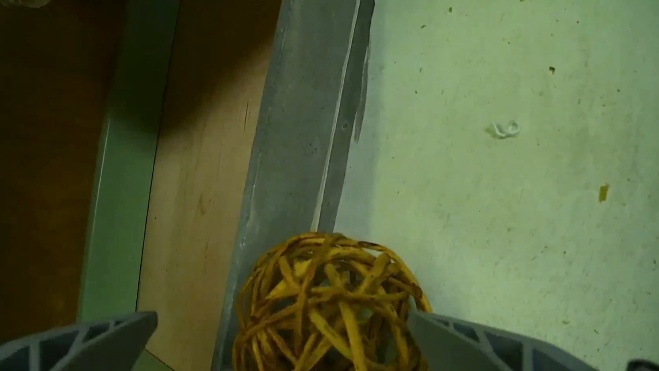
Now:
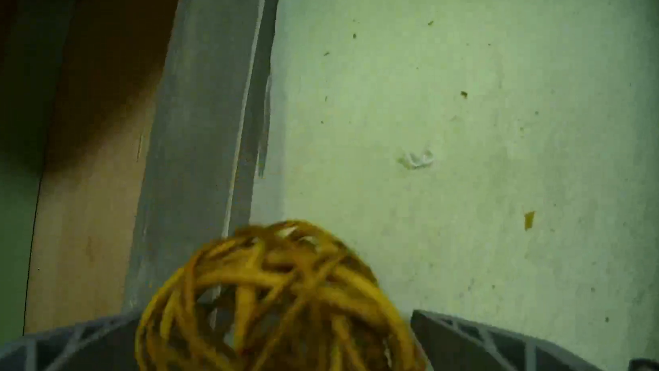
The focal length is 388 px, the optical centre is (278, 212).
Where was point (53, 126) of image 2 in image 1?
[168, 92]
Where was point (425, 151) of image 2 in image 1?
[511, 122]
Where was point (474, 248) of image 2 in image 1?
[550, 216]
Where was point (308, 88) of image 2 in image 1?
[404, 59]
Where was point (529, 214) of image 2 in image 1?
[604, 188]
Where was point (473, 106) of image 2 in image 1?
[560, 81]
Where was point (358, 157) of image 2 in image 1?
[448, 126]
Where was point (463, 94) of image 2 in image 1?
[551, 69]
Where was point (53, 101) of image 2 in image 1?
[167, 69]
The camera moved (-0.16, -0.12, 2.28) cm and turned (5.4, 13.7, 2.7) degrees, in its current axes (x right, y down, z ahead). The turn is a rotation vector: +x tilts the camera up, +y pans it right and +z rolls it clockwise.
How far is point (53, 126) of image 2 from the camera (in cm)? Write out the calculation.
Match in image 1: (168, 92)
Lens distortion: too large to triangulate
Depth ≈ 32.9 cm
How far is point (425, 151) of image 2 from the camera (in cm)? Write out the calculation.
Match in image 1: (511, 122)
Lens distortion: too large to triangulate
Depth ≈ 13.9 cm
